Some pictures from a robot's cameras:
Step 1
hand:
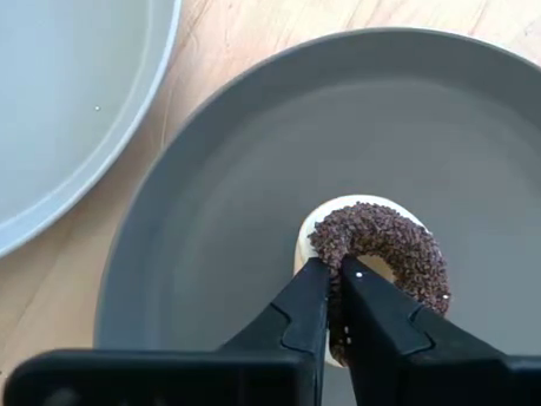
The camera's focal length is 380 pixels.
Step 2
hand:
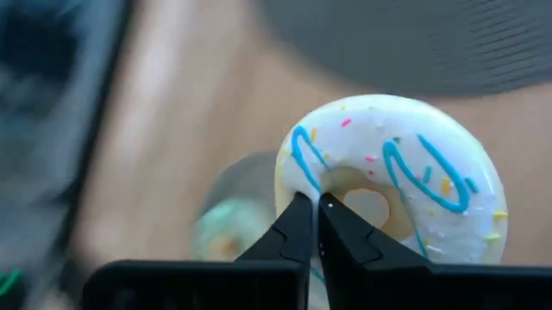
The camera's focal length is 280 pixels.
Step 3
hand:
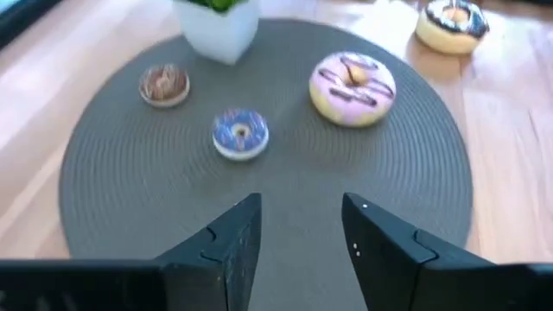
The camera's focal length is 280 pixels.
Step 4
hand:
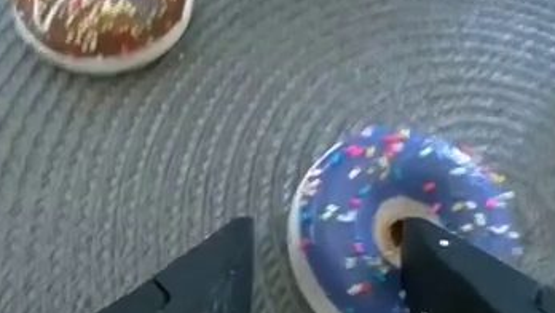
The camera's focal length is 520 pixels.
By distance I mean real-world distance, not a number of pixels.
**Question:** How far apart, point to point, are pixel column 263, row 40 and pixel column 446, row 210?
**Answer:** roughly 7.7 centimetres

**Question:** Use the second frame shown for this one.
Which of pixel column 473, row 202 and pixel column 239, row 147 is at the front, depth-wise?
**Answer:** pixel column 473, row 202

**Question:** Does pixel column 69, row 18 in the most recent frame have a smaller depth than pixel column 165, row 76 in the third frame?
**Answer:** yes

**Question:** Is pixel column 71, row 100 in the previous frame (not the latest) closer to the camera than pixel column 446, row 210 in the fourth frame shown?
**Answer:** no

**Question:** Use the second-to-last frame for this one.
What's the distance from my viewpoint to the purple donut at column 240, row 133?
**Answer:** roughly 25.4 centimetres

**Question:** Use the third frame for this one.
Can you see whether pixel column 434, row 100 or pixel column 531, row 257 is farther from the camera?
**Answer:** pixel column 434, row 100

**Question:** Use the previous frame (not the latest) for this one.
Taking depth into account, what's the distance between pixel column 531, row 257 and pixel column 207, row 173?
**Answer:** roughly 27.5 centimetres

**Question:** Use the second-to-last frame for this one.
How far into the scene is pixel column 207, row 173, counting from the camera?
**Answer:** roughly 25.1 centimetres

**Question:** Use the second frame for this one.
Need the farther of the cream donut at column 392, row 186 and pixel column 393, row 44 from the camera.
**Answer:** pixel column 393, row 44

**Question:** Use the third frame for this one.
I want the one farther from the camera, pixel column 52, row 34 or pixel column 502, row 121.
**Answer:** pixel column 52, row 34

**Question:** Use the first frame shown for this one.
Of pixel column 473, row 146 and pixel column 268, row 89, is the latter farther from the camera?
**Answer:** no

